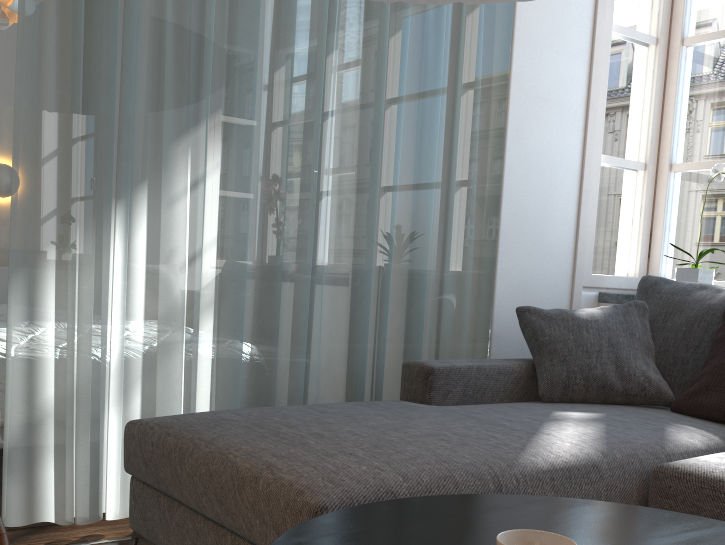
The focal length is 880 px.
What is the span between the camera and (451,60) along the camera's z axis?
3269 mm

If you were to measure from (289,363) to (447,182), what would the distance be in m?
0.92

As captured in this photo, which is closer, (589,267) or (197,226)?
(197,226)

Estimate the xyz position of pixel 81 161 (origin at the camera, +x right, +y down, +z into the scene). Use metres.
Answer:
(-0.78, -0.30, 2.48)

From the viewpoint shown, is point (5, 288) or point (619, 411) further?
point (619, 411)

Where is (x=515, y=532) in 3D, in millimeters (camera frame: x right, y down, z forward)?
(179, 303, 1004)

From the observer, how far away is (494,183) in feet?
11.2

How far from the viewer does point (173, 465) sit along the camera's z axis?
2081mm

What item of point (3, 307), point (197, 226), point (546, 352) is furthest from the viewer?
point (546, 352)

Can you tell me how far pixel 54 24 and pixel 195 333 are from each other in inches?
36.7

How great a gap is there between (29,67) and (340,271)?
3.73 ft

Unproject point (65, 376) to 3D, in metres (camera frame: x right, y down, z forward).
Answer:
(-0.84, 0.29, 2.46)

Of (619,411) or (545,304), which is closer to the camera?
(619,411)

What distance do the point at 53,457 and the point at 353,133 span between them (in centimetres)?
142

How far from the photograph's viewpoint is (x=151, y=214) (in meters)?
2.61

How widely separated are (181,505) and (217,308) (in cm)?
78

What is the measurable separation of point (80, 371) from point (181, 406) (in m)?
0.34

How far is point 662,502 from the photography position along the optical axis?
2.12 meters

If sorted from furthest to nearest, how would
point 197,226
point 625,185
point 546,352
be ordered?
point 625,185 → point 546,352 → point 197,226

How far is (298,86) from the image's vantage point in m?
2.89

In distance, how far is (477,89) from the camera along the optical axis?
11.0 feet

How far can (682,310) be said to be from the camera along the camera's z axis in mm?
3096

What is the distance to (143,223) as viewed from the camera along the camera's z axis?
259cm
